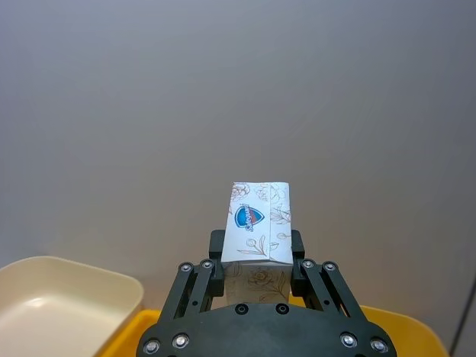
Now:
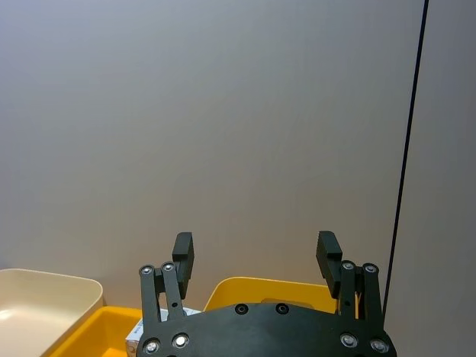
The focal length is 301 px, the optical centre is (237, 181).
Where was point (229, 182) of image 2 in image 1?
[297, 189]
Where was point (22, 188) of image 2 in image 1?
[62, 175]
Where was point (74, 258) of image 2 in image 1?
[113, 252]
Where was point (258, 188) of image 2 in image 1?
[329, 198]
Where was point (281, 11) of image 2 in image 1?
out of view
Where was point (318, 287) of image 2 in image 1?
[382, 310]
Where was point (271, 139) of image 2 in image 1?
[351, 146]
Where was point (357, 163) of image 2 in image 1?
[451, 181]
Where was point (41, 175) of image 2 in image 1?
[84, 163]
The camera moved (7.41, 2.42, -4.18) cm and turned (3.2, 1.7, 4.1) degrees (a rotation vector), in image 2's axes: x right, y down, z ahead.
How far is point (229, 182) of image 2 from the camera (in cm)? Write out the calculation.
Match in image 1: (297, 189)
Lens distortion: small
With the camera's turn undone = (297, 189) rotated by (-3.2, -1.7, -4.1) degrees = (289, 202)
Shift in x = 289 - 229 = 60 px
Pixels from centre = 289 - 237 = 52 px
Depth = (focal length * move right - pixels from centre * move ahead) / shift = (301 * 7.41 - 52 * (-4.18)) / 60 = (2230.41 - (-217.36)) / 60 = 2447.77 / 60 = 40.8 cm
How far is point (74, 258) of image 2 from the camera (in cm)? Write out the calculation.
Match in image 1: (113, 252)
Lens distortion: small
With the camera's turn undone = (113, 252) rotated by (-3.2, -1.7, -4.1) degrees = (107, 280)
Shift in x = 107 - 74 = 33 px
Pixels from centre = 107 - 237 = -130 px
Depth = (focal length * move right - pixels from centre * move ahead) / shift = (301 * 7.41 - (-130) * (-4.18)) / 33 = (2230.41 - 543.4) / 33 = 1687.01 / 33 = 51.1 cm
